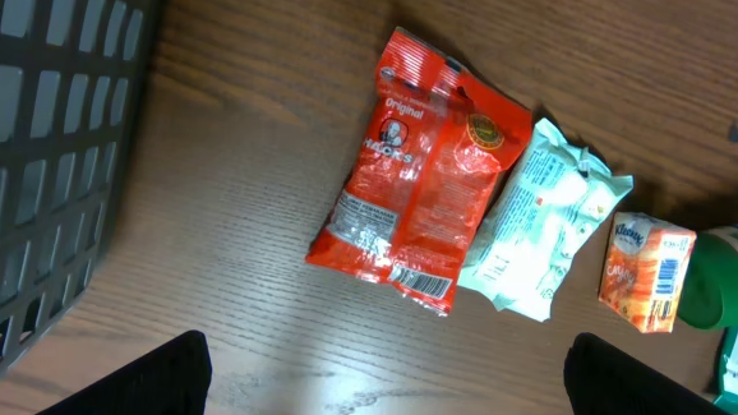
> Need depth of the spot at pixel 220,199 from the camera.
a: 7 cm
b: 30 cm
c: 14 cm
b
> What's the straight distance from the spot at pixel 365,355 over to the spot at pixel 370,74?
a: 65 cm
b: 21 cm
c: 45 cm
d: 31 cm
b
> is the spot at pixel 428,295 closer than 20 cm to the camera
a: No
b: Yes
a
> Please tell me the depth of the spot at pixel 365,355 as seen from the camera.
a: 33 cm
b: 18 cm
a
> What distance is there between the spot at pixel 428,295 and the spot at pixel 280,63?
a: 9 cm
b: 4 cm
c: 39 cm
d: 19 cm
d
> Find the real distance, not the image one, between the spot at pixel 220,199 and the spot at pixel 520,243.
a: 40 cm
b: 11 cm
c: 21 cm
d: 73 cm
c
